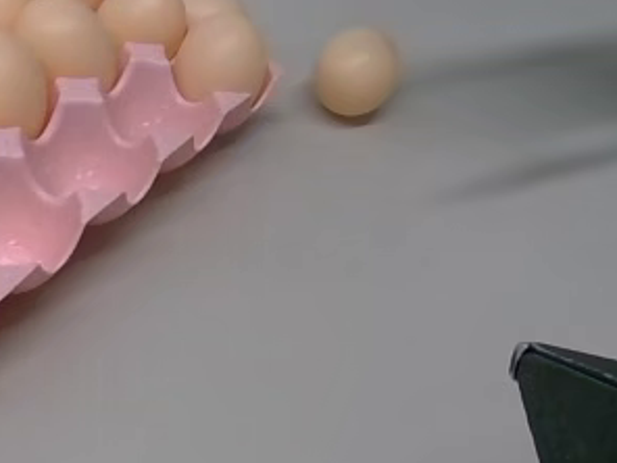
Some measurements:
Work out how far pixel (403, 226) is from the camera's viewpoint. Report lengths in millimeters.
345mm
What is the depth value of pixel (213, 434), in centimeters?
24.6cm
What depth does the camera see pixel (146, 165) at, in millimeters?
295mm
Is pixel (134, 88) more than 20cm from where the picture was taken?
yes
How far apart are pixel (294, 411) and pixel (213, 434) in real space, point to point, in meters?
0.028m
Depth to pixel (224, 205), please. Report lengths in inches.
13.1in
